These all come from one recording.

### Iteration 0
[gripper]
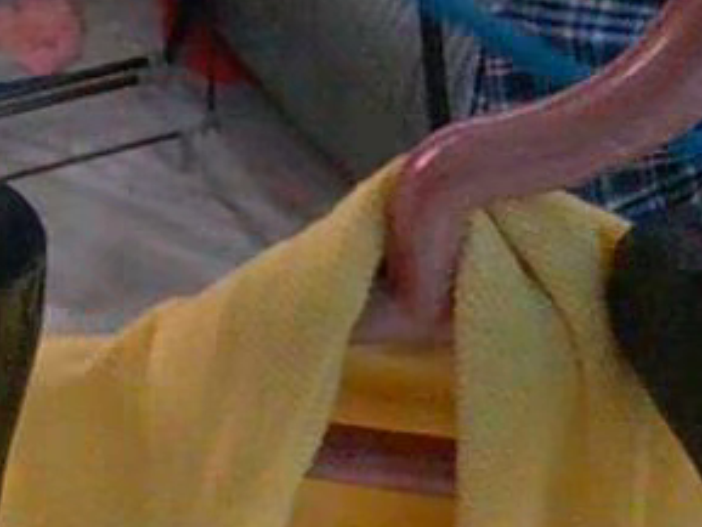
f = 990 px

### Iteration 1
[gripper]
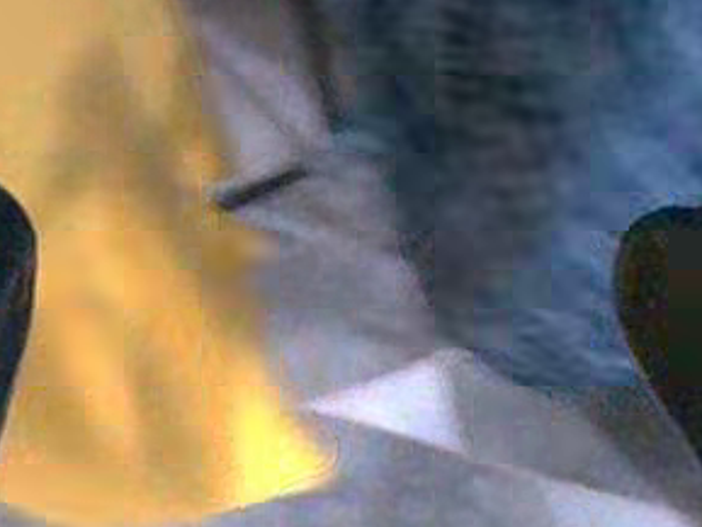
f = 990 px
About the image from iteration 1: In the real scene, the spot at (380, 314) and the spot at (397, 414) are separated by 0.115 m, point to point.
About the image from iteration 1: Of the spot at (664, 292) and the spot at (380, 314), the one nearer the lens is the spot at (664, 292).
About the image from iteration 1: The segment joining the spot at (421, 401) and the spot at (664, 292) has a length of 0.865 m.
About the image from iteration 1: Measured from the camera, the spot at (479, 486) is 0.901 m away.
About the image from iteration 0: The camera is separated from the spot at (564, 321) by 0.098 m.
